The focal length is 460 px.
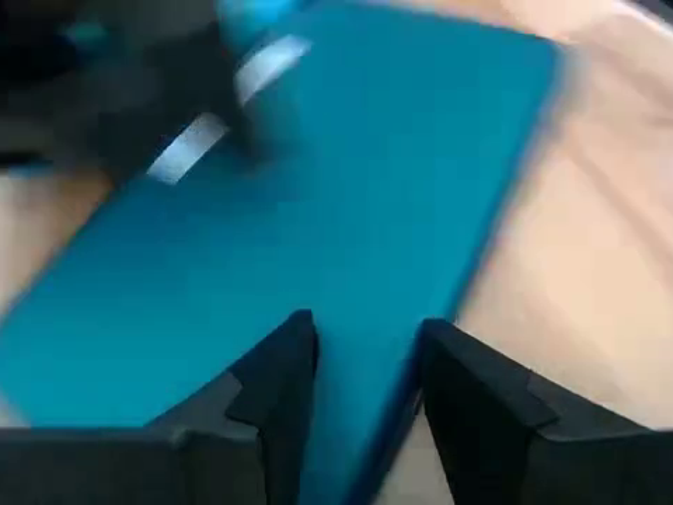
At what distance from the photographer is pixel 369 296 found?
0.103m

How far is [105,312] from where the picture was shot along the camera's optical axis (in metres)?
0.116

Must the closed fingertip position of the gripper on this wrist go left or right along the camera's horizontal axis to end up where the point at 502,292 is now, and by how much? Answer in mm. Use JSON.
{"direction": "right", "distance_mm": 28}

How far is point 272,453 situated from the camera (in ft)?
0.205

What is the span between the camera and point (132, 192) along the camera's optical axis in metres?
0.134

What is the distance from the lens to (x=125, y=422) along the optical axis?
0.326ft

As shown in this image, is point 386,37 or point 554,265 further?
point 386,37

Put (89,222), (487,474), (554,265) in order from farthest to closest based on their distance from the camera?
1. (89,222)
2. (554,265)
3. (487,474)

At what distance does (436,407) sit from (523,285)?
3.2 cm

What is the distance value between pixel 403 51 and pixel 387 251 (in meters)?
0.069

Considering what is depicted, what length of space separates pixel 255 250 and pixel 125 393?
0.149ft

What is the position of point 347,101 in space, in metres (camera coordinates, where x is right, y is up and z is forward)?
(0.003, 0.044, 0.134)

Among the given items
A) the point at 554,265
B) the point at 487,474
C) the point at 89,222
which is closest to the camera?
the point at 487,474

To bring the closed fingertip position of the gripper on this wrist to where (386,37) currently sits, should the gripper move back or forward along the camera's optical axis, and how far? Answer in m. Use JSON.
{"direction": "forward", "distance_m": 0.034}

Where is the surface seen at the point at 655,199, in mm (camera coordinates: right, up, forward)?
(71, 12, 101)

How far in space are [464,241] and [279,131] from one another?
0.063 metres

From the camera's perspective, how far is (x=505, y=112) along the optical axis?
0.121 m

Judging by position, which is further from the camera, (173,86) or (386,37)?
(386,37)

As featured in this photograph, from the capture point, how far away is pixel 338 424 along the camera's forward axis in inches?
3.55

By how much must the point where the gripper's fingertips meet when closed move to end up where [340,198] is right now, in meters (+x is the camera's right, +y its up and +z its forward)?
(-0.007, 0.034, 0.009)

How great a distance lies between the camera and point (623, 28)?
0.131m

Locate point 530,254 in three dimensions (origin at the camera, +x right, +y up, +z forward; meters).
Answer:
(0.043, 0.000, 0.102)

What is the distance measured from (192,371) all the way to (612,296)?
0.299ft

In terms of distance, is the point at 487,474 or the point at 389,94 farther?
the point at 389,94

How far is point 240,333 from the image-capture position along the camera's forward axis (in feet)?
0.346

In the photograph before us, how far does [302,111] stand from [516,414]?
0.337 feet

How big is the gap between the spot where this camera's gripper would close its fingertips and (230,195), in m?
0.055
